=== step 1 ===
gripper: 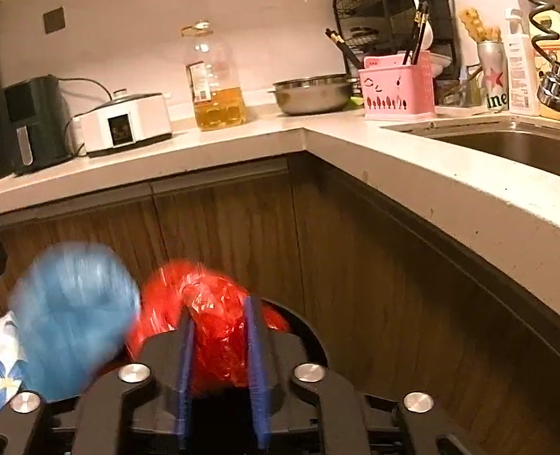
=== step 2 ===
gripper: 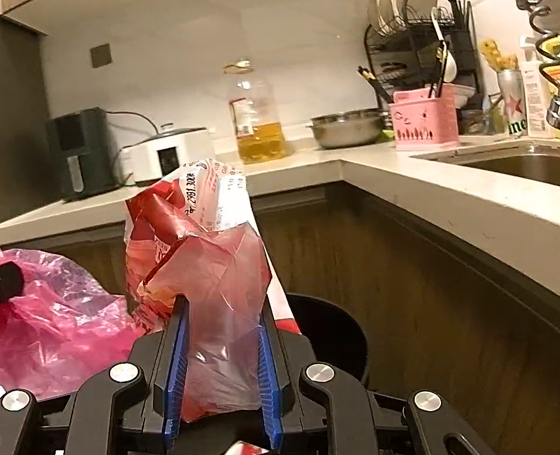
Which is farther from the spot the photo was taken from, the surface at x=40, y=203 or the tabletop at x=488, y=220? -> the surface at x=40, y=203
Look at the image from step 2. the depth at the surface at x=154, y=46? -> 1185 mm
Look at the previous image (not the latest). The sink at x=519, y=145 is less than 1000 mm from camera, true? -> yes
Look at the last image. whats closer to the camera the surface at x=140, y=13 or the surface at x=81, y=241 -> the surface at x=81, y=241
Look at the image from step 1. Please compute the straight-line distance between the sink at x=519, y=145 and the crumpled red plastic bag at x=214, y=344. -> 742 mm
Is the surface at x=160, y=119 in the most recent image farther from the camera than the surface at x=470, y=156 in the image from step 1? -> yes
